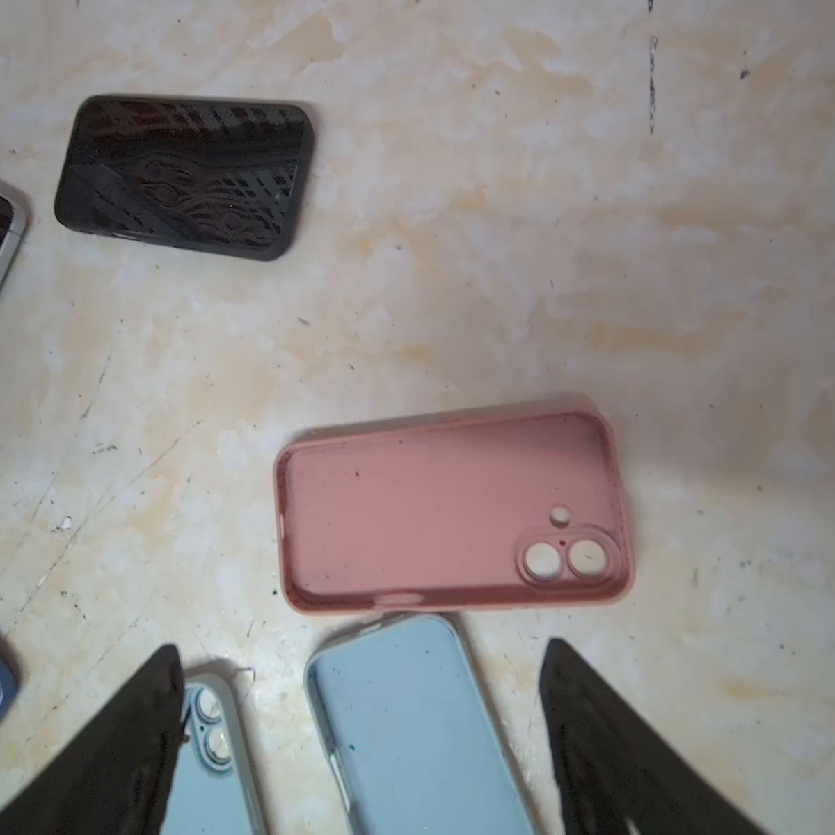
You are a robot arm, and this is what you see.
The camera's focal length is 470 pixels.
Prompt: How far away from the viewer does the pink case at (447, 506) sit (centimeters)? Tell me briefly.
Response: I'd say 20.8 centimetres.

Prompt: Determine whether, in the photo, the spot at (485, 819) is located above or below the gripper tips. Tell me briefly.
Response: The spot at (485, 819) appears below the gripper tips in the photo.

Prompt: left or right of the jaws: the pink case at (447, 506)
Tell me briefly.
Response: Hmm, right.

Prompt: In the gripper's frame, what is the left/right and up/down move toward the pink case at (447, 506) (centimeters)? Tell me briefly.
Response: The gripper should go 4.2 centimetres right and 4.3 centimetres down.

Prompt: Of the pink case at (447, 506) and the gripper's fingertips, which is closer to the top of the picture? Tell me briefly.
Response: The pink case at (447, 506) is closer to the top edge than the gripper's fingertips.

